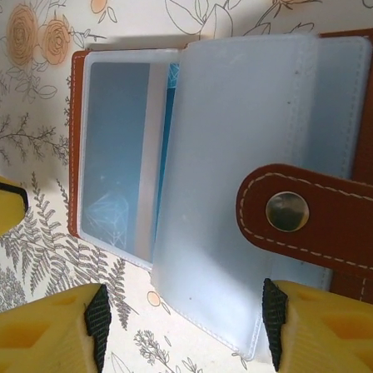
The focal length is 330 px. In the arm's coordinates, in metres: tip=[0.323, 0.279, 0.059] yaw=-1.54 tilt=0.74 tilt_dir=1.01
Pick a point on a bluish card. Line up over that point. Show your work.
Bluish card: pixel (113, 132)
Where the gripper would land: (218, 277)
Gap right in the image ≈ -0.061 m
Gap up in the image ≈ 0.052 m
Image right, in the arm's axes = (cos(yaw), sin(yaw)) = (cos(-1.54), sin(-1.54)) = (0.031, -1.000)
Image up, in the arm's axes = (-sin(yaw), cos(yaw)) = (1.000, 0.031)
Move = gap right × image right + gap up × image up = -0.061 × (0.031, -1.000) + 0.052 × (1.000, 0.031) = (0.050, 0.063) m
Target = tip + move = (0.323, 0.279) + (0.050, 0.063) = (0.373, 0.342) m
Distance to move = √(0.050² + 0.063²) = 0.080 m
Lined up before moving (within 0.02 m)? 0.080 ≥ 0.02, so no
